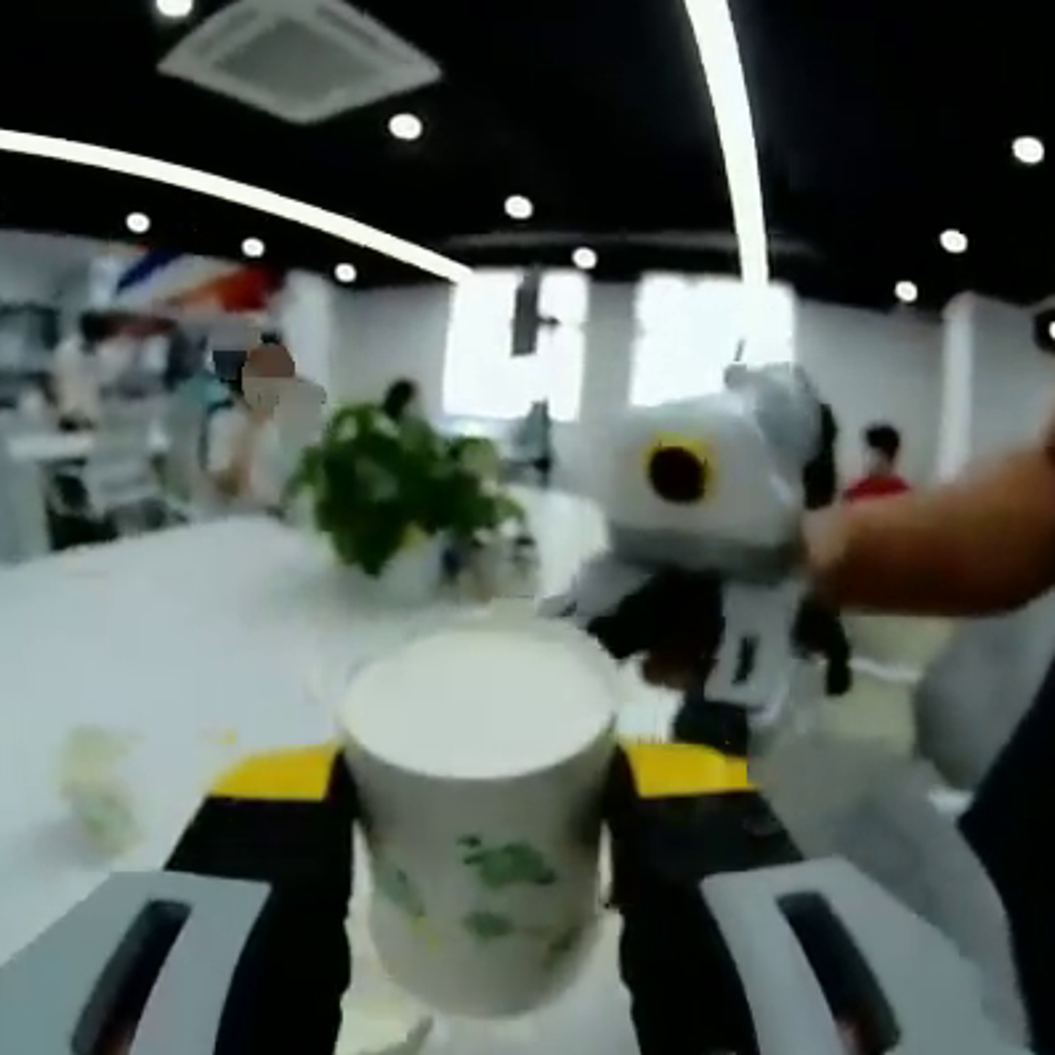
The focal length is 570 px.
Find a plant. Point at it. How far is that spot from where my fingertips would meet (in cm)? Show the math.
Where the fingertips would meet: pixel (454, 721), depth ≈ 12.4 cm
Plant: pixel (386, 482), depth ≈ 80.0 cm
Forward = object depth − fingertip depth = 80.0 − 12.4 = 67.6 cm
Right of the fingertips ≈ -10.9 cm
Down from the fingertips ≈ -8.1 cm
Total distance = √(forward² + right² + down²) = √(67.6² + (-10.9)² + (-8.1)²) = 69.0 cm
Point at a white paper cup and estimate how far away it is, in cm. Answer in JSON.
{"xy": [474, 726], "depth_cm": 9.1}
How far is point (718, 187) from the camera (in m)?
3.428
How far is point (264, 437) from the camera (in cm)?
175.2
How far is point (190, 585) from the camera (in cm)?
88.1
